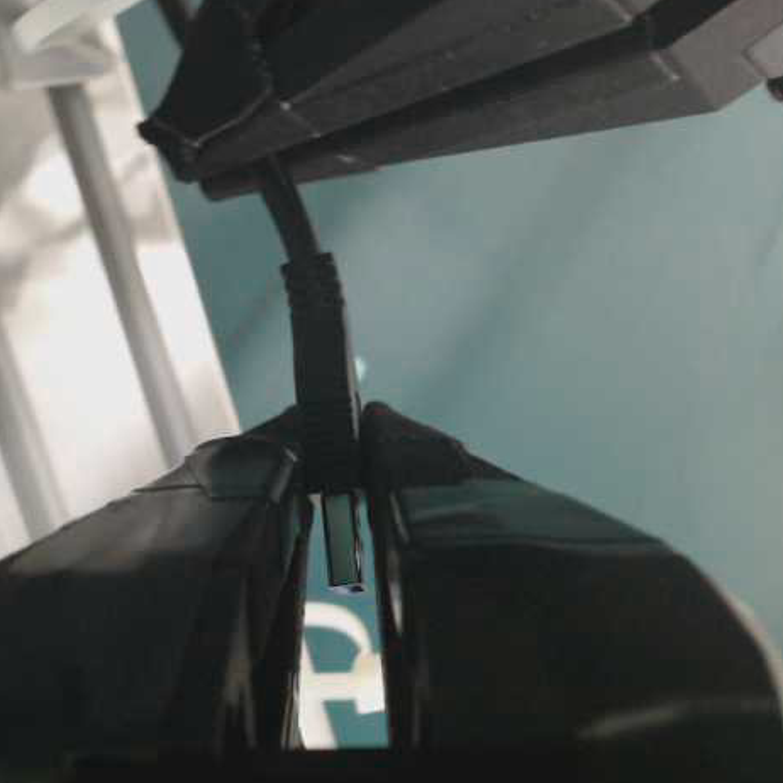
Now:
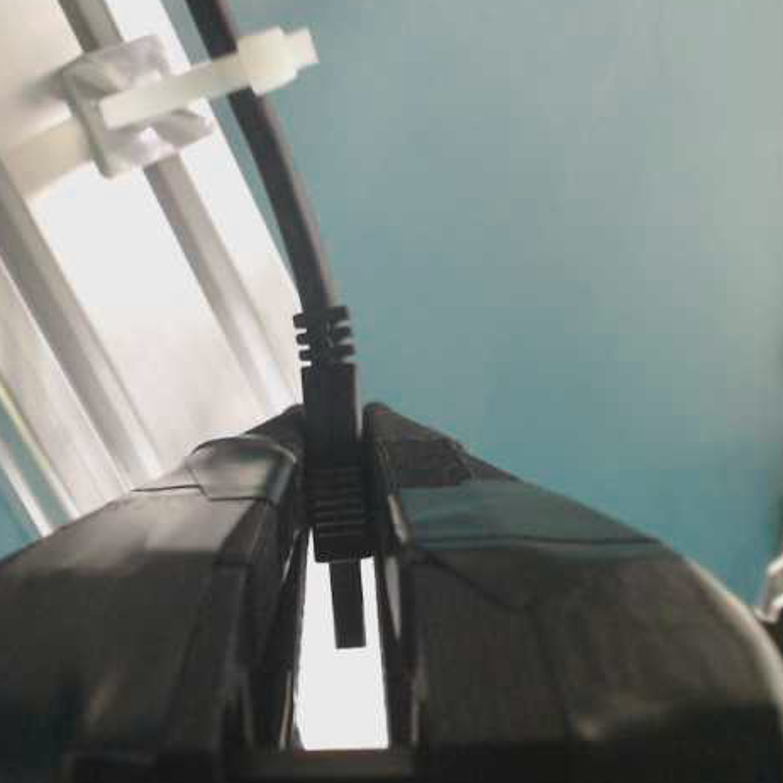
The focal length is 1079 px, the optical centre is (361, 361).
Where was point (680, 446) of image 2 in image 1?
out of view
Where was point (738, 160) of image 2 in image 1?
[748, 591]
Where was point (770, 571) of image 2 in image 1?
out of view
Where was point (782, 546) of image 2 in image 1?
out of view
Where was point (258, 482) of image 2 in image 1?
on the gripper
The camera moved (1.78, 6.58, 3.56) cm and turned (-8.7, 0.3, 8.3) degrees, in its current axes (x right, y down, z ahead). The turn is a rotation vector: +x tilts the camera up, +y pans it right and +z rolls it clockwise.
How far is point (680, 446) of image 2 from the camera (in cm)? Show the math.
In image 1: out of view, so can't triangulate
Depth by eye: about 31.6 cm
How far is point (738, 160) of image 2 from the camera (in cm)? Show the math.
In image 1: (748, 591)
Lens distortion: small
Without the rotation = (748, 591) rotated by (8.7, -0.3, -8.3) degrees = (752, 368)
Parallax in y = 368 - 160 = 208 px
Pixels from centre = 368 - 361 = 7 px
Depth = (focal length * move down - pixels from centre * move ahead) / parallax = (1079 * 6.58 - 7 * 3.56) / 208 = (7099.82 - 24.92) / 208 = 7074.9 / 208 = 34.0 cm
